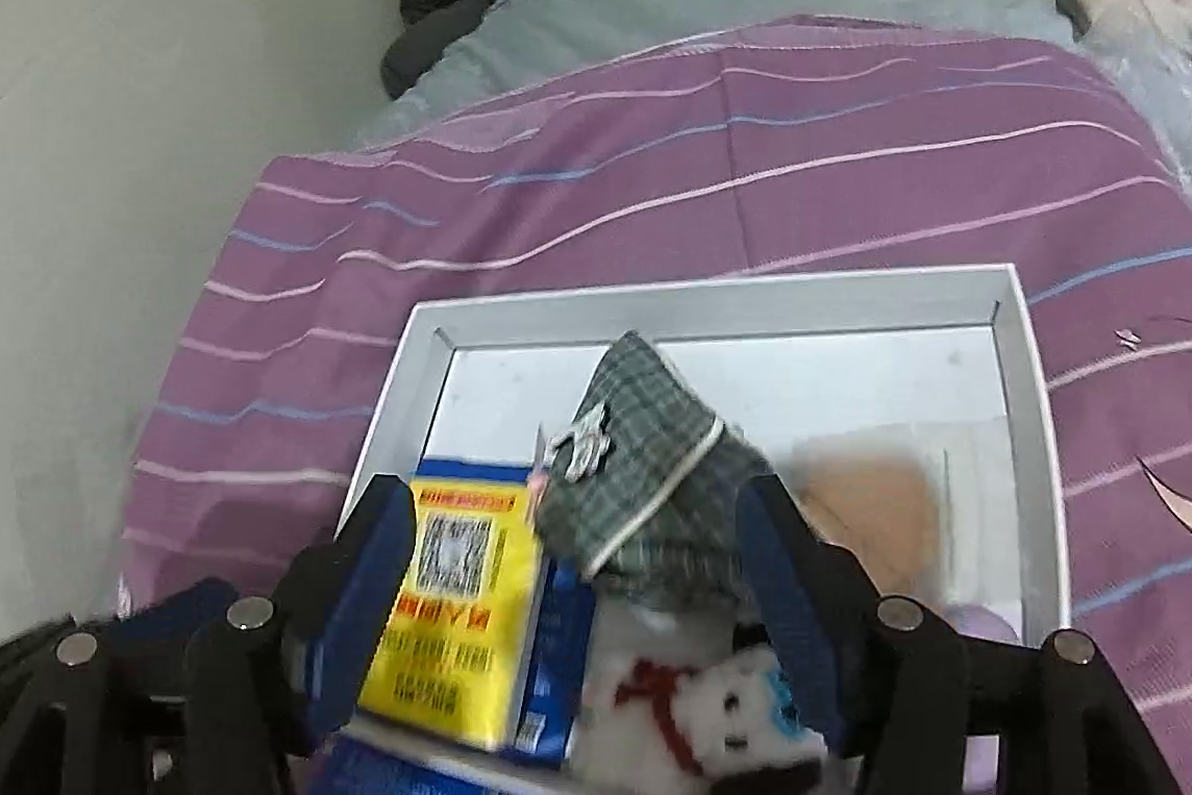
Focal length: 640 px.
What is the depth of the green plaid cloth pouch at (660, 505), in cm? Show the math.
Actual span: about 7.0 cm
Endpoints: (607, 596), (716, 411)
Span in pixels = sqrt((716 - 607)^2 + (596 - 411)^2) = 215 px
Distance = focal length * actual span / span in pixels = 640 * 7.0 / 215 = 20.8 cm
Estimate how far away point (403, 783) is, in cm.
18.8
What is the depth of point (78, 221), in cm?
38.2
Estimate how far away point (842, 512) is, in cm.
20.5
